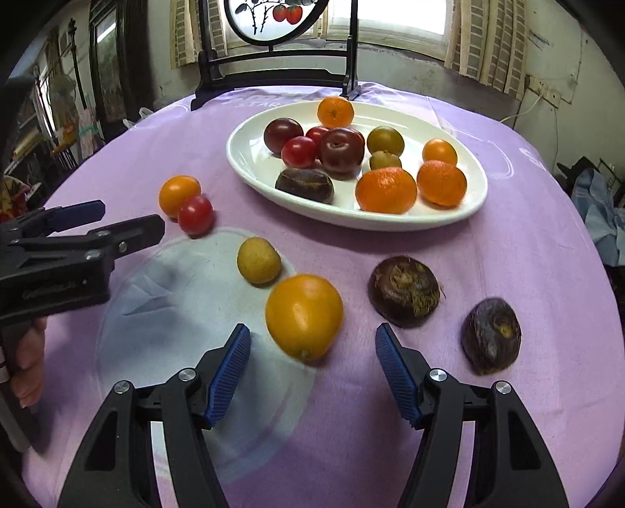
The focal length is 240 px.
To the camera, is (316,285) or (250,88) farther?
(250,88)

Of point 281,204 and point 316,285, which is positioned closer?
point 316,285

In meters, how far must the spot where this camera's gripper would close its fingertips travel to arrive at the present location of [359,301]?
0.030

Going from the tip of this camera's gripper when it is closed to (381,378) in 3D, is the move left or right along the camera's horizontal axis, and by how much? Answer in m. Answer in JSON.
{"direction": "right", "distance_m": 0.033}

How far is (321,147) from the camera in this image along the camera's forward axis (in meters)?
0.183

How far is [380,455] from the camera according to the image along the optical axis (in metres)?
0.085

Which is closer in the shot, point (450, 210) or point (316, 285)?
point (316, 285)

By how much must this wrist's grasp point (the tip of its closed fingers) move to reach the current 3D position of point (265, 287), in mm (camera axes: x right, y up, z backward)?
(-30, 24, -14)

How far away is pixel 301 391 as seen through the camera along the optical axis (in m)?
0.106

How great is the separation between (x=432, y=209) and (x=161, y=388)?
207 mm

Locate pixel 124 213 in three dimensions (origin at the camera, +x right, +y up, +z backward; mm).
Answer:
(-197, 54, -190)

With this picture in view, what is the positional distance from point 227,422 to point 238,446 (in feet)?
0.046

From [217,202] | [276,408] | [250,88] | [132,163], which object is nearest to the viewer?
[276,408]

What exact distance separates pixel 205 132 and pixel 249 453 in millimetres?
379

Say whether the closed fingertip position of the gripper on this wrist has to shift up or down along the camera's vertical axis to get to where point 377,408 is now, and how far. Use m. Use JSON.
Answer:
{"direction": "down", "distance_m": 0.033}

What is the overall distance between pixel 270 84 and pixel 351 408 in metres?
0.562

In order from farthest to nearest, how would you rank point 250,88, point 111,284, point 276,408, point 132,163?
1. point 250,88
2. point 132,163
3. point 111,284
4. point 276,408

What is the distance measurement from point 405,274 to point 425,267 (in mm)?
20

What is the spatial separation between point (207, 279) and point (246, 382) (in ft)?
0.234

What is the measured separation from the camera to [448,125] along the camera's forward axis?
1.008ft

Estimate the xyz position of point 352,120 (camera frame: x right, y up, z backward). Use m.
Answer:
(0.052, 0.194, -0.276)

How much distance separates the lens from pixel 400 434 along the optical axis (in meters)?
0.090

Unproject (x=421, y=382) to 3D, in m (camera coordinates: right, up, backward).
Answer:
(0.038, -0.041, -0.072)

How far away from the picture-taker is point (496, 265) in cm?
14.9

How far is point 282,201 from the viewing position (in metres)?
0.146

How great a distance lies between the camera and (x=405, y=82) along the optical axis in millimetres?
750

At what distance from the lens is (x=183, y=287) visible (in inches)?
5.59
